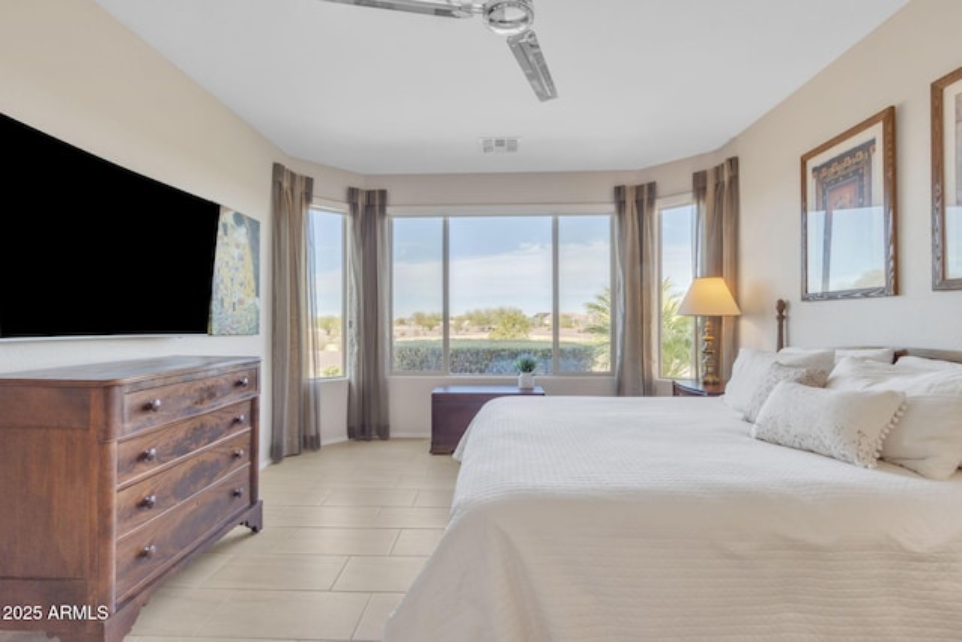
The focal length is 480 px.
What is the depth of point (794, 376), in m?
2.232
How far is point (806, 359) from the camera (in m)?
2.422
